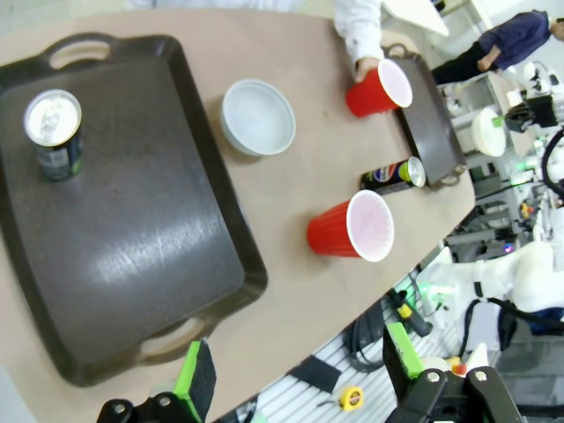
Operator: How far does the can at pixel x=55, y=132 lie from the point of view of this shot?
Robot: 216 millimeters
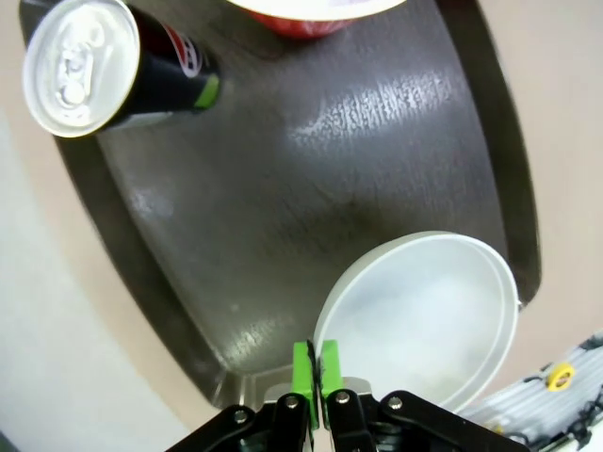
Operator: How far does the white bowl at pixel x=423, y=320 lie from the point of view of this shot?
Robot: 175 millimeters
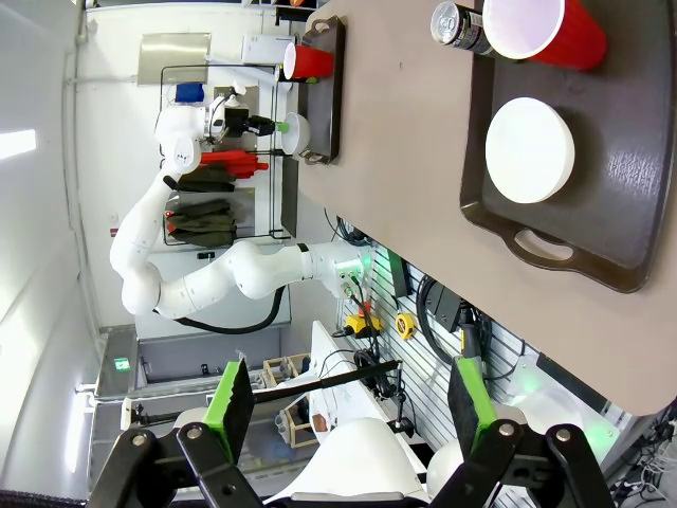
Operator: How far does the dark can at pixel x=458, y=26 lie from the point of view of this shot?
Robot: 368 millimeters
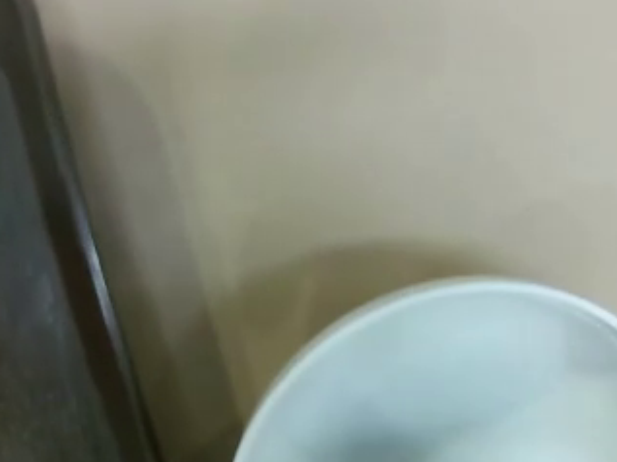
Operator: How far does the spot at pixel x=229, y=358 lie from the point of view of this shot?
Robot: 177 millimeters
